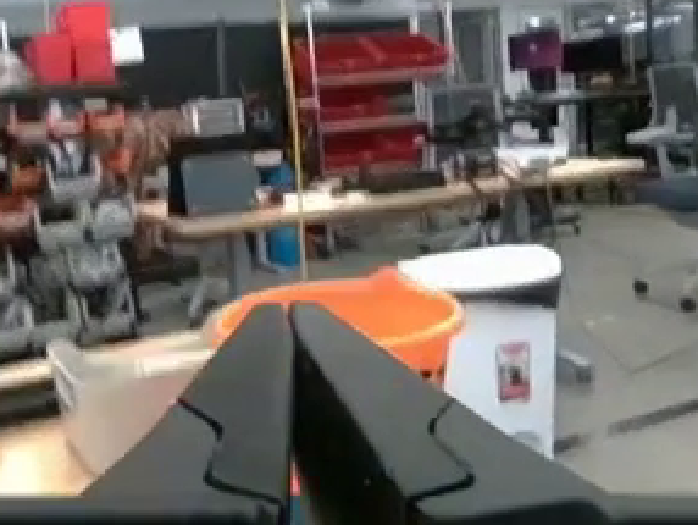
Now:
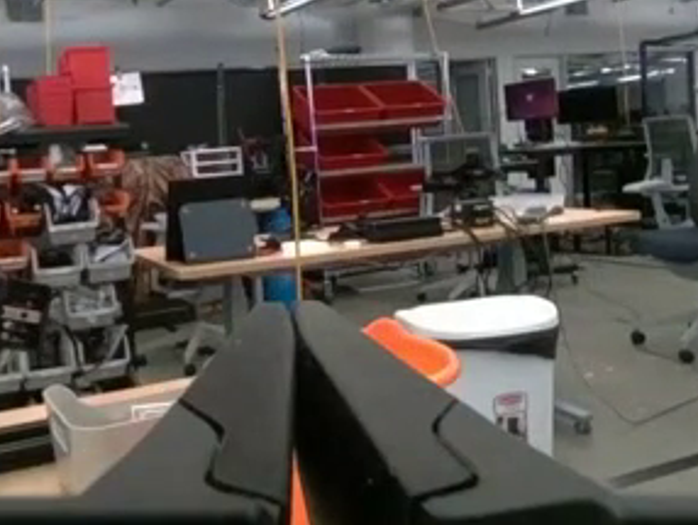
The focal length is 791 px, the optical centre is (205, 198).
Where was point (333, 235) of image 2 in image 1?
[335, 188]
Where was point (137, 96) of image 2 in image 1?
[137, 52]
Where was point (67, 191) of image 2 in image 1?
[68, 147]
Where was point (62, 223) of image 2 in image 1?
[63, 178]
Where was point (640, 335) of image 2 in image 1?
[642, 284]
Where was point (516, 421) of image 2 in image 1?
[518, 370]
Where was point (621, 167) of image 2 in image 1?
[624, 116]
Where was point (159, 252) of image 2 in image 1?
[162, 207]
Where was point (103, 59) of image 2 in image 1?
[102, 15]
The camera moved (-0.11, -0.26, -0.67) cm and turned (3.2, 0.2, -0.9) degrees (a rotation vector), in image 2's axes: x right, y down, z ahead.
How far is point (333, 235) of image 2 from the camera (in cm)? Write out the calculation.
In image 1: (335, 188)
Lens distortion: small
Without the rotation = (335, 188) rotated by (-3.2, -0.2, 0.9) degrees = (332, 234)
Disparity in x = 332 - 333 = -1 px, too small to triangulate
Depth by eye: about 271.0 cm
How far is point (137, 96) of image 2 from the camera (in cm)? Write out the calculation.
In image 1: (137, 52)
Lens distortion: small
Without the rotation = (137, 52) rotated by (-3.2, -0.2, 0.9) degrees = (137, 96)
Disparity in x = 137 - 137 = 0 px, too small to triangulate
Depth by eye: about 509.3 cm
